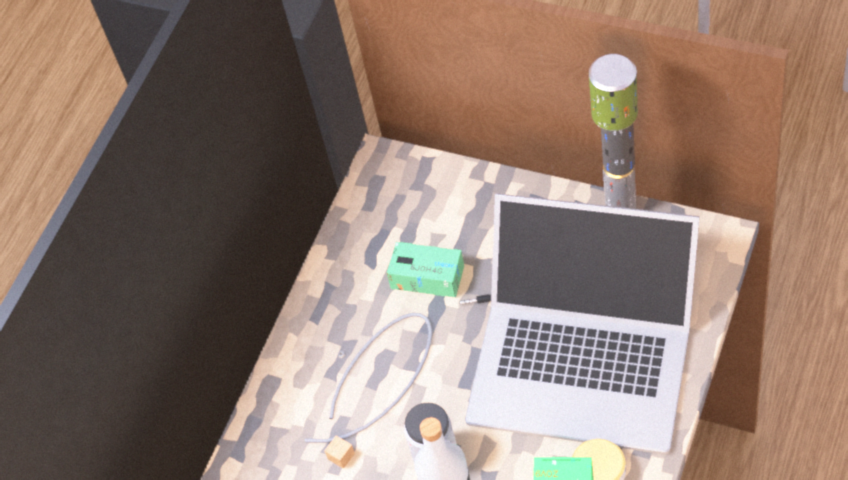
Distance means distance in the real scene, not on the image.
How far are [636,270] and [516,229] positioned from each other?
20.8 cm

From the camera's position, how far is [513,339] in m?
2.741

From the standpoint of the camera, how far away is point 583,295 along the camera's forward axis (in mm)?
2730

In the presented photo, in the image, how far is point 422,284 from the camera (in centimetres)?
280.4

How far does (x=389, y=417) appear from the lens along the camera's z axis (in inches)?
106.45

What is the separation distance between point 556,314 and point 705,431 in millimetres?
1001

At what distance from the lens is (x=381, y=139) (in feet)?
9.933

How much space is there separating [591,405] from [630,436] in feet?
0.274

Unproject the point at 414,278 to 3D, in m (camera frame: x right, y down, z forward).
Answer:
(-0.016, 0.065, 2.793)

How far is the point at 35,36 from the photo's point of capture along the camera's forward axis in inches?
179.17

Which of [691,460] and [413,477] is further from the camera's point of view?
[691,460]

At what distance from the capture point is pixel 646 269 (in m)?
2.682

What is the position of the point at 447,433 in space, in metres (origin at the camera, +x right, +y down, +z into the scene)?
(0.037, 0.301, 2.559)

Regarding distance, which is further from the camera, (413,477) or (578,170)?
(578,170)

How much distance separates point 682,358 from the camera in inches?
105.56

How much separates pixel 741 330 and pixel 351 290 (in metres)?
0.870

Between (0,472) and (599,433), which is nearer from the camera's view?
(0,472)

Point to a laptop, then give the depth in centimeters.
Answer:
(586,322), 274.2 centimeters
